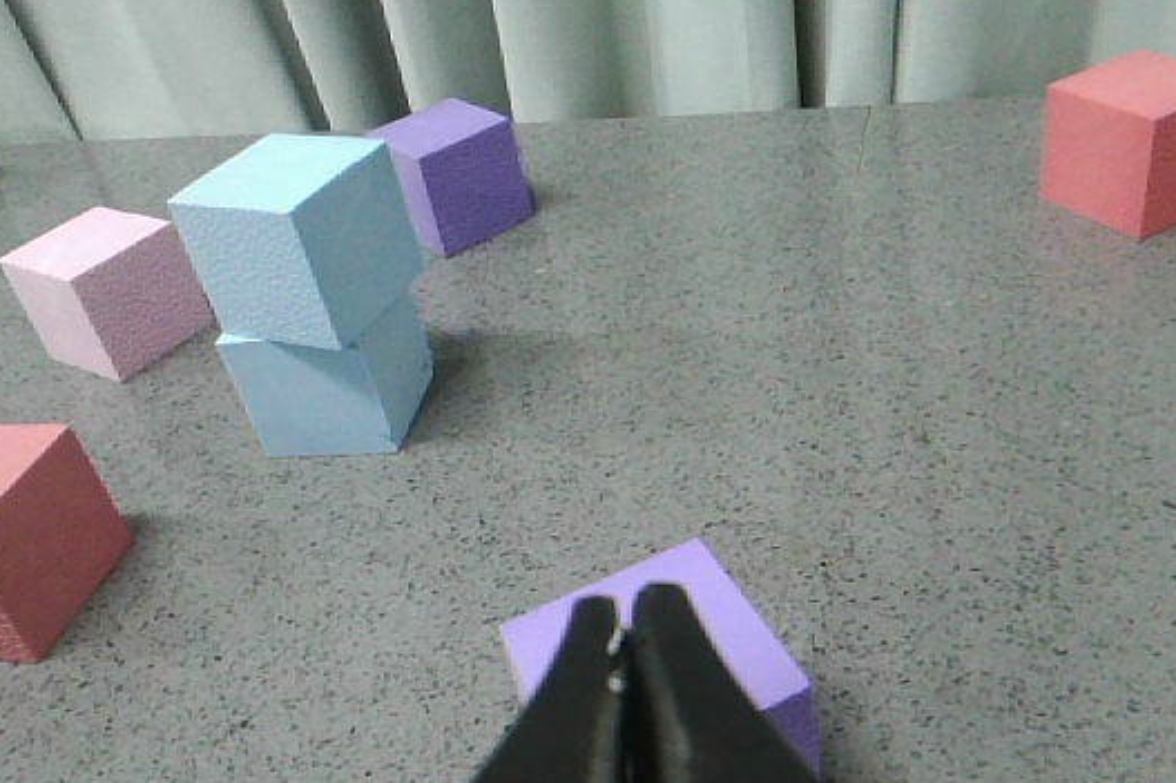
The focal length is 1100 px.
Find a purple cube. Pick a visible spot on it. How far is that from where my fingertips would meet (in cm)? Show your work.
Where the fingertips would meet: pixel (648, 675), depth: about 11.7 cm
Purple cube: pixel (456, 155), depth: about 58.0 cm
Forward = object depth - fingertip depth = 58.0 - 11.7 = 46.3 cm
Right of the fingertips: about -8.9 cm
Down from the fingertips: about -14.7 cm
Total distance = sqrt(forward^2 + right^2 + down^2) = sqrt(46.3^2 + (-8.9)^2 + (-14.7)^2) = 49.4 cm
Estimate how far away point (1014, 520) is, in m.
0.38
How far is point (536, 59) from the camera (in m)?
0.73
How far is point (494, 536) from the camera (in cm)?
41.1
